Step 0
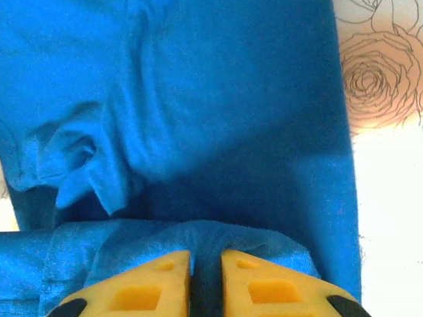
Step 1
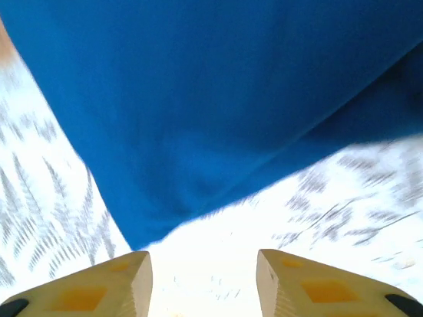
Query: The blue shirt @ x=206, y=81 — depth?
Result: 17.5 cm
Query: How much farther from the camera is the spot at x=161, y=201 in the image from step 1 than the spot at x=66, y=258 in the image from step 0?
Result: 3.7 cm
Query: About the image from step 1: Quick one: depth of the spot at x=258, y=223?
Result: 18.0 cm
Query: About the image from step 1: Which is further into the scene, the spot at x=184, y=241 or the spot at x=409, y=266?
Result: The spot at x=184, y=241
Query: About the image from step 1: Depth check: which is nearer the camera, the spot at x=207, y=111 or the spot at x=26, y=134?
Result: The spot at x=207, y=111
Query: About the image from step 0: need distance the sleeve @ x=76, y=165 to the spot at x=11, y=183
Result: 6.8 cm
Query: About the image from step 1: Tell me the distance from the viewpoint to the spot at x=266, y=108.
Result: 16.7 cm
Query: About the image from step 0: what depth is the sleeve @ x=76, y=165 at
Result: 16.6 cm
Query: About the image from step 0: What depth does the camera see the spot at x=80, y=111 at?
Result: 16.3 cm
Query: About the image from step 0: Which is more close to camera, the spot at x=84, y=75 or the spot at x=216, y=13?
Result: The spot at x=216, y=13
